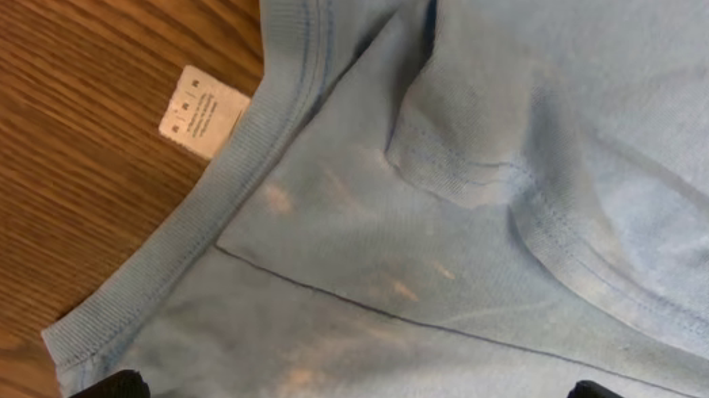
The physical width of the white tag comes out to 0.02 m.
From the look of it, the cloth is 0.17 m from the camera.
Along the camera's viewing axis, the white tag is 0.15 m out.
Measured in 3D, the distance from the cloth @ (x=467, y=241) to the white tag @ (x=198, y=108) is 0.11 m.
